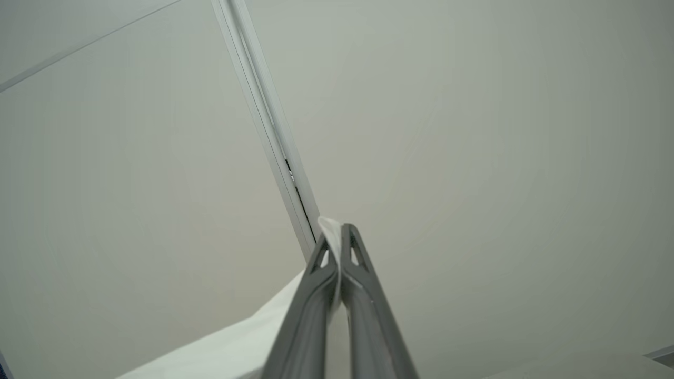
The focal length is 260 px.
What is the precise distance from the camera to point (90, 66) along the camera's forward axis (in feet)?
2.020

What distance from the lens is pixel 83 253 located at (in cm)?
66.5

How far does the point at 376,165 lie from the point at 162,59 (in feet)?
1.864

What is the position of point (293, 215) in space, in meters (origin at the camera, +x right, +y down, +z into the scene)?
(-0.106, 0.014, 0.630)

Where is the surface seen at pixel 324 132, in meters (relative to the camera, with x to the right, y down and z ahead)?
(-0.030, -0.180, 0.606)

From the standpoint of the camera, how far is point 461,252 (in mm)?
608

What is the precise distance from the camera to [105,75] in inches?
24.25

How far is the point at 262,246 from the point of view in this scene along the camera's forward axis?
637 mm

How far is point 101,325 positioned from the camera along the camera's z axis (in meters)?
0.679

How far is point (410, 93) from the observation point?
1.912ft

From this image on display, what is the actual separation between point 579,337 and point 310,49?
932mm

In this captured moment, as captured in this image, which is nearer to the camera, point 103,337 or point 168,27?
point 168,27

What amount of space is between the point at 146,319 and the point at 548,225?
3.350 ft

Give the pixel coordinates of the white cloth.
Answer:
(237,342)

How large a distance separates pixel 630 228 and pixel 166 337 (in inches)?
45.93

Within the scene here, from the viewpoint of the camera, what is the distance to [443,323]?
2.061 ft

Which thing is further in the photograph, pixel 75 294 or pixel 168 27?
pixel 75 294

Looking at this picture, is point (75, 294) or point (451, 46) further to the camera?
point (75, 294)
